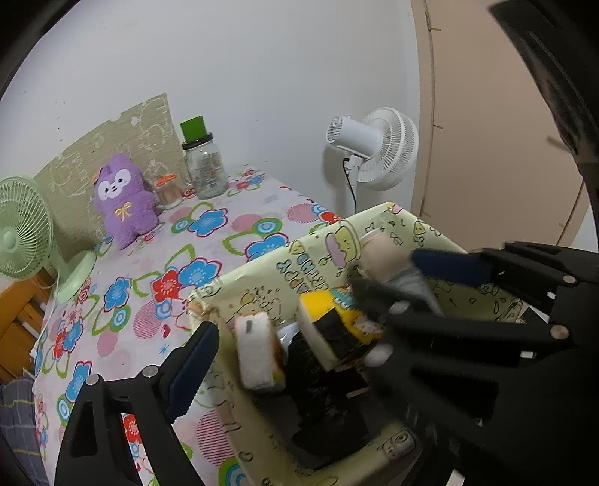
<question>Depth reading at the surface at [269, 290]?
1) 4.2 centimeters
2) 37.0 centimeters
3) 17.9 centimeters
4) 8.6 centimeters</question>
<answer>3) 17.9 centimeters</answer>
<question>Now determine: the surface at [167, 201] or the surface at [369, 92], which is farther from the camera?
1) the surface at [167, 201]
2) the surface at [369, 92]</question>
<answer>2) the surface at [369, 92]</answer>
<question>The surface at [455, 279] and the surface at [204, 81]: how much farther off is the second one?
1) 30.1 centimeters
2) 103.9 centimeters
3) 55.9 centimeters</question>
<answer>1) 30.1 centimeters</answer>
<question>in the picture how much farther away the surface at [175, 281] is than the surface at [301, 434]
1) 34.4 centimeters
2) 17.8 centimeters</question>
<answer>2) 17.8 centimeters</answer>
